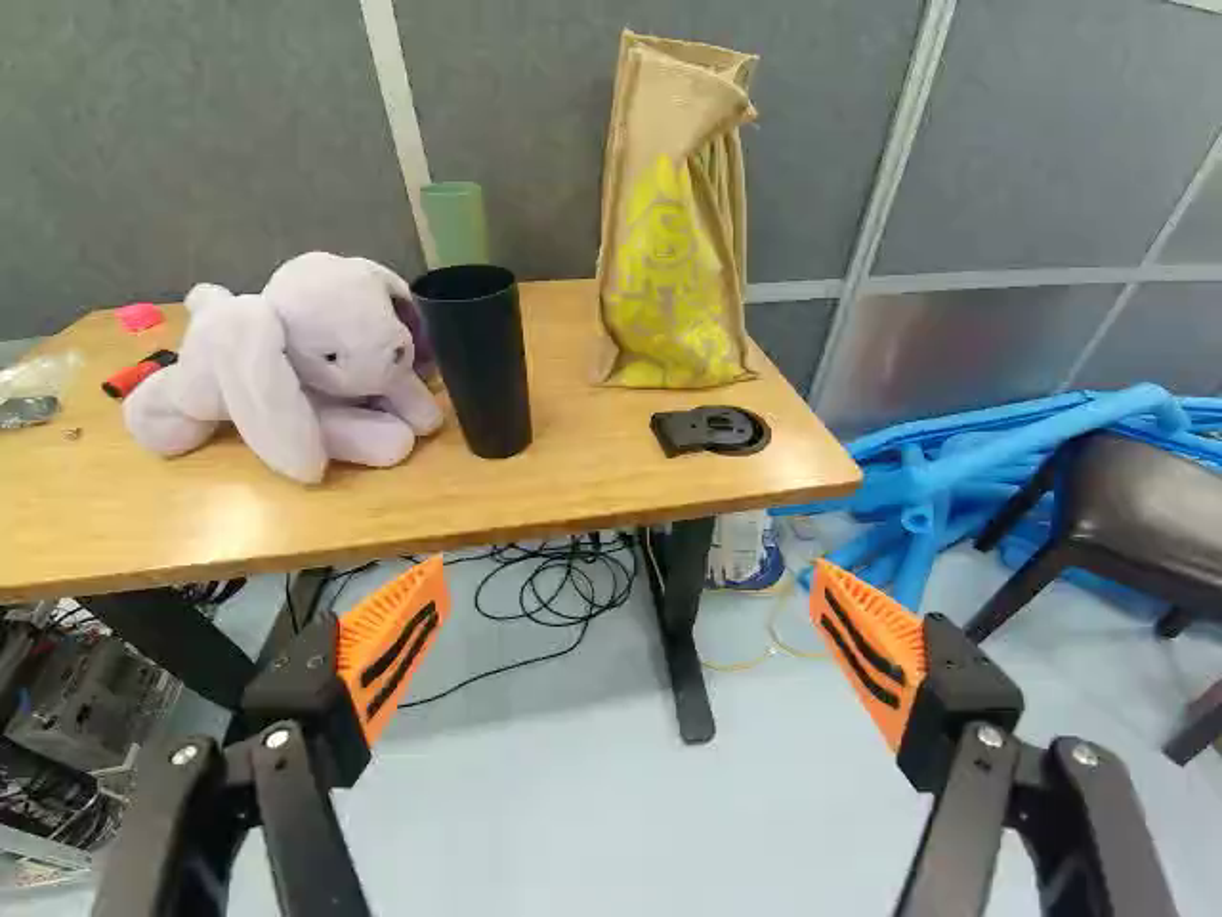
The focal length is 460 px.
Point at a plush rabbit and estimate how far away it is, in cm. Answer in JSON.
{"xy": [296, 375], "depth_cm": 38.5}
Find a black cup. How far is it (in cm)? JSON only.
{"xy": [474, 363], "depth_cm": 38.5}
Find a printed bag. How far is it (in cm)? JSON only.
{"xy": [673, 232], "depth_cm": 42.6}
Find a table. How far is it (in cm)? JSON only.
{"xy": [545, 461], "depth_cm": 46.9}
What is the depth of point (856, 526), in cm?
133.7
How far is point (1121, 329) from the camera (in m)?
1.275
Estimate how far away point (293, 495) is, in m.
0.425
